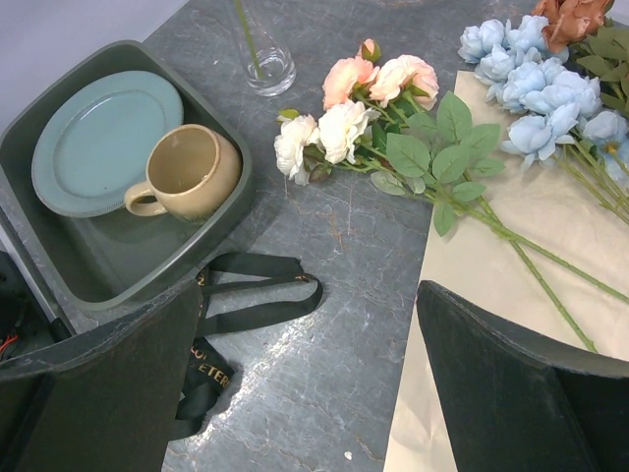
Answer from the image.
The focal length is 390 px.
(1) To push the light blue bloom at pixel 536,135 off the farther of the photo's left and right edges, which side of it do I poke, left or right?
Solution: Right.
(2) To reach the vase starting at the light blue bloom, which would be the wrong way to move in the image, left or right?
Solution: Right.
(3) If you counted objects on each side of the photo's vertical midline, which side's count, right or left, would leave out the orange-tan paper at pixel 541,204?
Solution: Left.
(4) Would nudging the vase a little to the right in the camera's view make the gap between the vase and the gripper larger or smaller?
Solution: Smaller.
